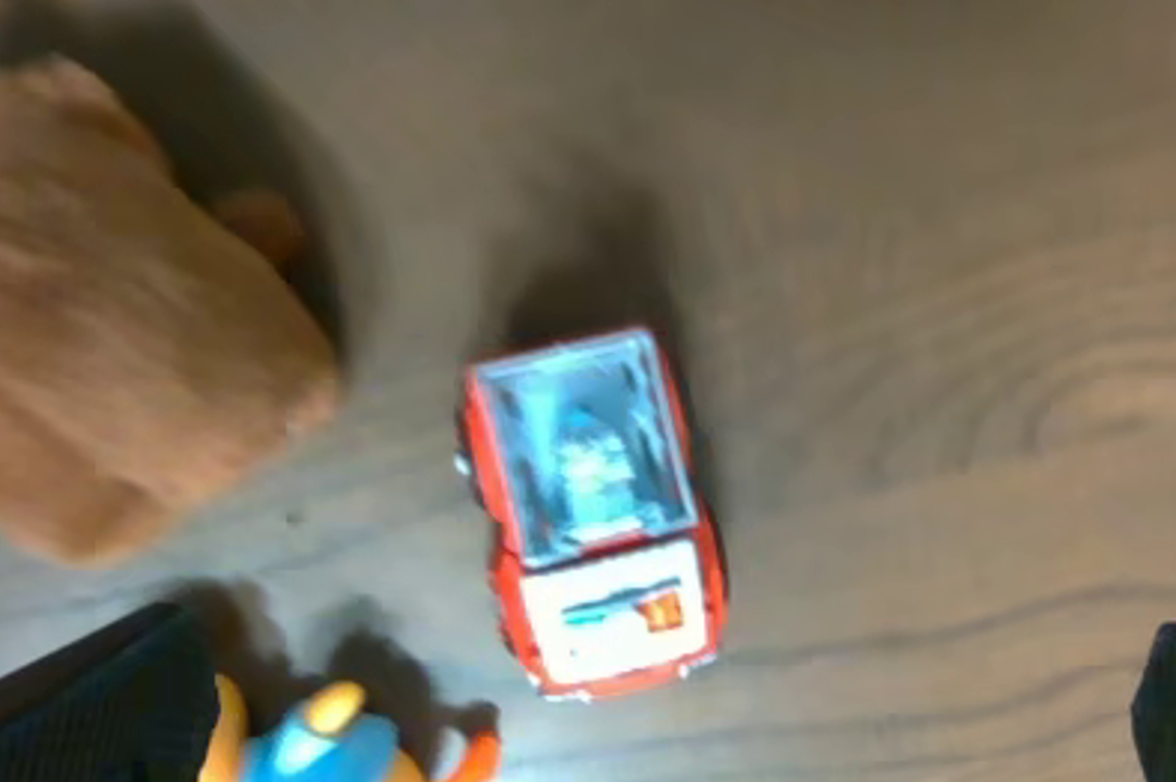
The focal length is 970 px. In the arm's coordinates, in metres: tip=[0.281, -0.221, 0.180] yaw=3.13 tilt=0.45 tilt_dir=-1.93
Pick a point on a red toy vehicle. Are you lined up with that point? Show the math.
Red toy vehicle: at (571, 431)
Going straight down, the gripper lands at: (572, 493)
Offset right in the picture ≈ 0.000 m
Offset up in the picture ≈ 0.014 m
Picture right, in the arm's axes = (cos(yaw), sin(yaw)) = (cos(3.13), sin(3.13)) = (-1.000, 0.012)
Picture up, in the arm's axes = (-sin(yaw), cos(yaw)) = (-0.012, -1.000)
Move = offset right × picture right + offset up × picture up = 0.000 × (-1.000, 0.012) + 0.014 × (-0.012, -1.000) = (0.000, -0.014) m
Goal = tip + move = (0.281, -0.221) + (0.000, -0.014) = (0.281, -0.235) m
Length of the move = √(0.000² + (-0.014)²) = 0.014 m
Lined up (within 0.02 m)? 0.014 < 0.02, so yes
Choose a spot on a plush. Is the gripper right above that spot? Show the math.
Plush: at (94, 347)
Going straight down, the gripper lands at: (572, 493)
Offset right in the picture ≈ -0.099 m
Offset up in the picture ≈ 0.032 m
Picture right, in the arm's axes = (cos(yaw), sin(yaw)) = (cos(3.13), sin(3.13)) = (-1.000, 0.012)
Picture up, in the arm's axes = (-sin(yaw), cos(yaw)) = (-0.012, -1.000)
Move = offset right × picture right + offset up × picture up = -0.099 × (-1.000, 0.012) + 0.032 × (-0.012, -1.000) = (0.099, -0.033) m
Goal = tip + move = (0.281, -0.221) + (0.099, -0.033) = (0.380, -0.254) m
Length of the move = √(0.099² + (-0.033)²) = 0.104 m
Lined up (within 0.02 m)? 0.104 ≥ 0.02, so no
